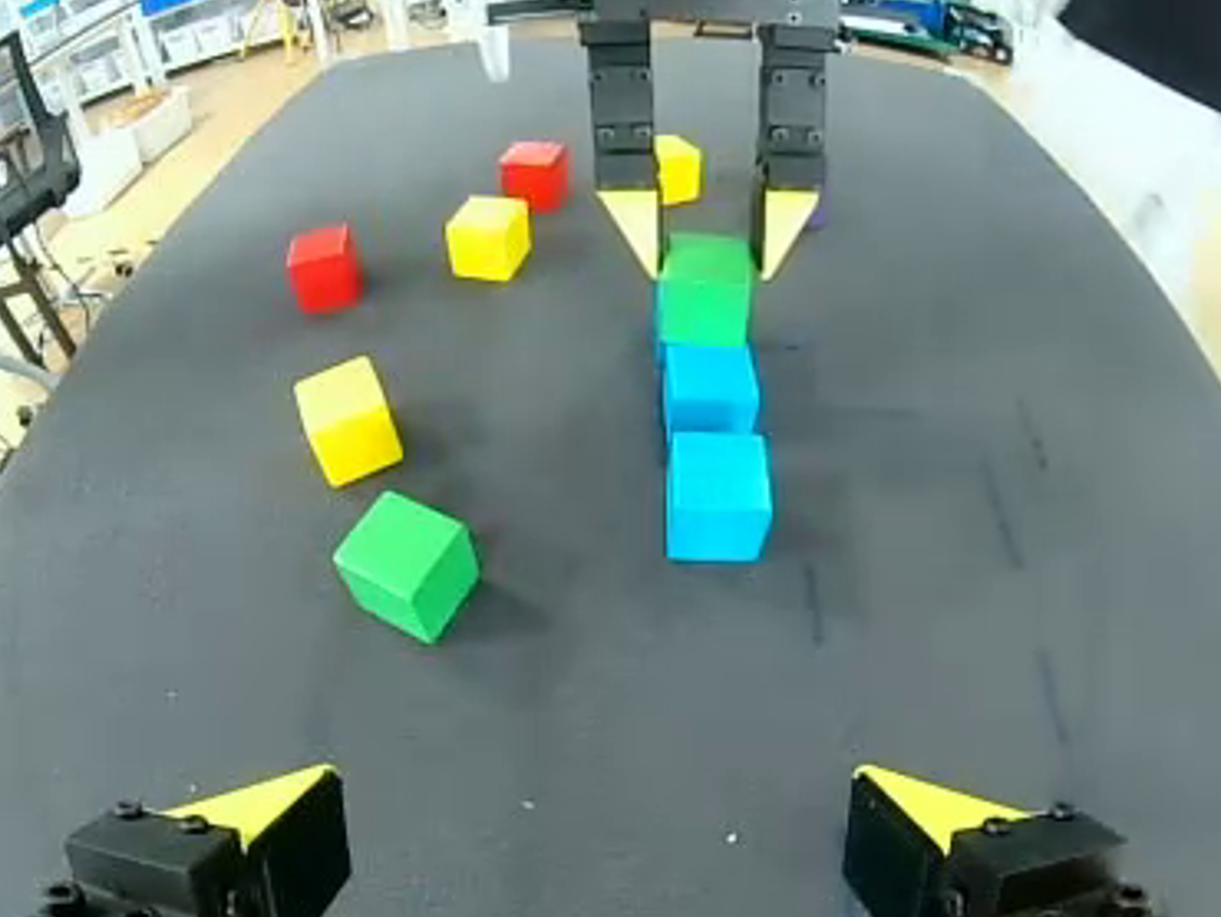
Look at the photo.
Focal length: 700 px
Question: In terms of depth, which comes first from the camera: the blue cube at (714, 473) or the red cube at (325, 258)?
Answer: the blue cube

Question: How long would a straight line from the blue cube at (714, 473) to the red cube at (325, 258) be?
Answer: approximately 21.3 centimeters

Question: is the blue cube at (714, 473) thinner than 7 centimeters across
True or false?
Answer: true

